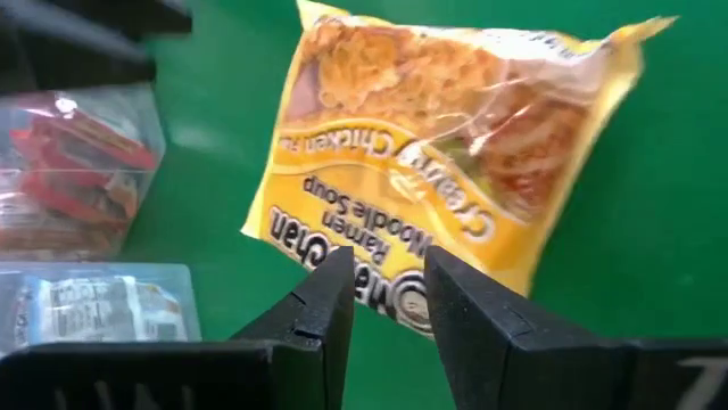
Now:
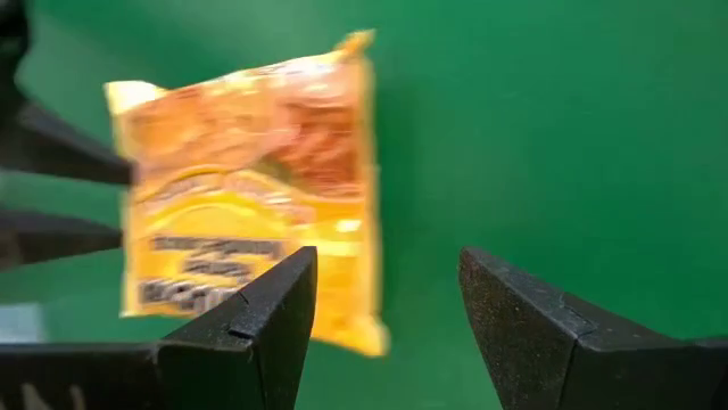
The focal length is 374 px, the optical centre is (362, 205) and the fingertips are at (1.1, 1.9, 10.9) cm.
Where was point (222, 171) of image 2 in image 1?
[402, 136]
